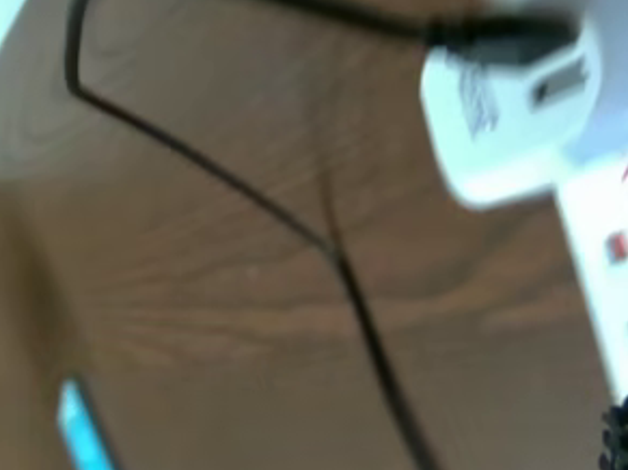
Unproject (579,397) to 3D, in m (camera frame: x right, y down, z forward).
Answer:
(0.085, 0.052, 0.237)

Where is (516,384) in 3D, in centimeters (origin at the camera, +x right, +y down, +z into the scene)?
(7.0, 5.2, 25.6)

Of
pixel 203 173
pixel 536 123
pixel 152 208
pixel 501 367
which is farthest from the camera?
pixel 152 208

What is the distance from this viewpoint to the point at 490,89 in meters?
0.18

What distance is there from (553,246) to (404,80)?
8.7 cm

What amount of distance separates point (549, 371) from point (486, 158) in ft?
0.31

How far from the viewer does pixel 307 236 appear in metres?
0.34

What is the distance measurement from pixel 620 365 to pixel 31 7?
0.59m

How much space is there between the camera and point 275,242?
36.0cm

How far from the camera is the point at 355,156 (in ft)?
1.00

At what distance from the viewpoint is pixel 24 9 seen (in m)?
0.63

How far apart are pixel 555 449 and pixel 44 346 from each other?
0.58 m

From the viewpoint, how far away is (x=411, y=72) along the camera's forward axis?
0.28m

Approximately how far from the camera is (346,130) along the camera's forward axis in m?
0.31

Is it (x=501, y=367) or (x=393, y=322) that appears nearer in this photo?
(x=501, y=367)

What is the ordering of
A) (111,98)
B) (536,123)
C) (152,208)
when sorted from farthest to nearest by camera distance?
(111,98) → (152,208) → (536,123)

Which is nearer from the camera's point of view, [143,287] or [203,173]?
[203,173]

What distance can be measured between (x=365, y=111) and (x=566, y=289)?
11.1cm

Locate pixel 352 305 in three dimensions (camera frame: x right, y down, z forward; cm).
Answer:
(1.6, 3.1, 31.9)

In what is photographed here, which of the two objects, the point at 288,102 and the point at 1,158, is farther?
the point at 1,158

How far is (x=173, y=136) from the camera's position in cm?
43.0

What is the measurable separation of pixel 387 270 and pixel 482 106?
0.13 m

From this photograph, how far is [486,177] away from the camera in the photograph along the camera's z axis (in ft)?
0.61
